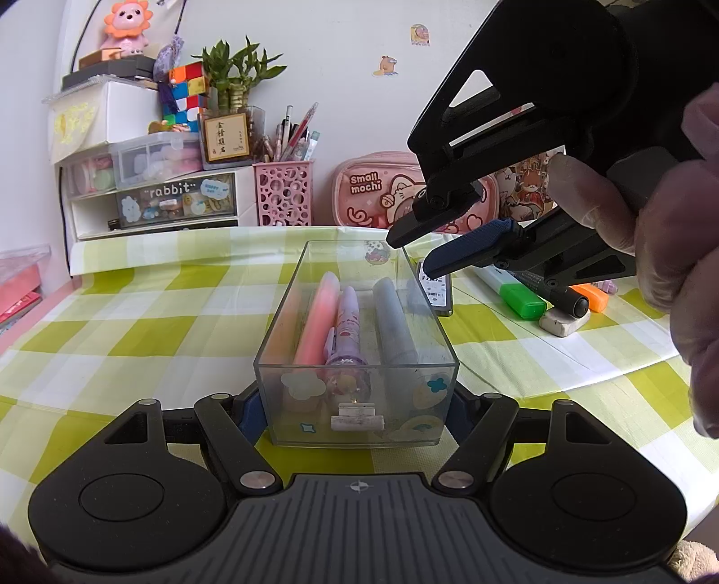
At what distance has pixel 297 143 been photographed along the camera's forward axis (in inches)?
15.22

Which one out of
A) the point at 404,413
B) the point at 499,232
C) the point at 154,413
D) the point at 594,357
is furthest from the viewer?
the point at 594,357

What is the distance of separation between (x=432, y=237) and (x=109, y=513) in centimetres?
38.3

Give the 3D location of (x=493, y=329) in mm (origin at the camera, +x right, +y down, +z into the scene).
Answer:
(93, 18, 219)

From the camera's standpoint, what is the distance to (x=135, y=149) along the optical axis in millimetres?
263

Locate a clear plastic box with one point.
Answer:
[432,404]

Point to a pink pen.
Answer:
[315,319]

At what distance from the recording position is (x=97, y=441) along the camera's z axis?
60mm

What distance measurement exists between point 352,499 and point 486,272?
265 millimetres

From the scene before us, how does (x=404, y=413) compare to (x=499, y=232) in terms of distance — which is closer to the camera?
(x=404, y=413)

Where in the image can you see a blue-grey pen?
(396,324)

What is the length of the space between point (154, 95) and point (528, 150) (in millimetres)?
434

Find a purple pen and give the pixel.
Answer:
(348, 324)

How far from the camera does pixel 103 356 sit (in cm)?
17.8

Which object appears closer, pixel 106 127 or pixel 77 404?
pixel 77 404

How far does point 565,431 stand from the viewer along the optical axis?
0.07 m

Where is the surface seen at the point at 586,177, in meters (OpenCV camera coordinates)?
(0.062, -0.034, 0.071)

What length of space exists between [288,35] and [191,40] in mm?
146

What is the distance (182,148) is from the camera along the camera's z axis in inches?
12.48

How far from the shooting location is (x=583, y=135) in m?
0.07

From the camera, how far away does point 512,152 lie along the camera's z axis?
3.76 inches
